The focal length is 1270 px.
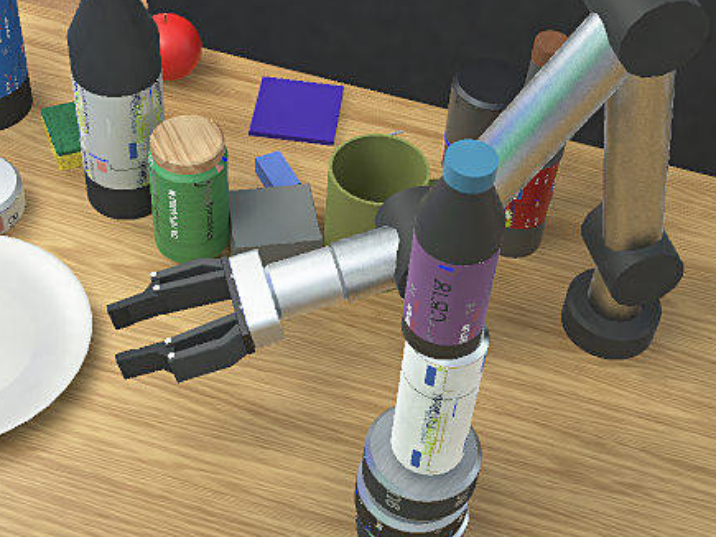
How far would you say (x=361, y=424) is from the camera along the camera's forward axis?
3.440 feet

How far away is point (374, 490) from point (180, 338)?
0.183 meters

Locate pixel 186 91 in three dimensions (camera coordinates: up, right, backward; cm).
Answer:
(18.1, -17.5, -130.5)

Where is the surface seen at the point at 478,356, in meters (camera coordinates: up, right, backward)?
(-0.056, 0.076, -0.803)

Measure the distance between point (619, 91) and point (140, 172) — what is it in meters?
0.455

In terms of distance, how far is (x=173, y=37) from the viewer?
1.268 metres

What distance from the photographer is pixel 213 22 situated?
1.785 metres

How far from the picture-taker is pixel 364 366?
3.568 feet

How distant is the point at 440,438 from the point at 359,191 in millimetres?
359

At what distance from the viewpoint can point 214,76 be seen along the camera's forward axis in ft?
4.340

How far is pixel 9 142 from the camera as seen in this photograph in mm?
1239

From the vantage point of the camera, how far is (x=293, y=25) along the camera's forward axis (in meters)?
1.746

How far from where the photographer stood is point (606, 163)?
96.8cm

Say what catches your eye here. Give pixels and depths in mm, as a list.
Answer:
- tile [297, 111]: 1286 mm
- jar [190, 188]: 1072 mm
- can [437, 409]: 832 mm
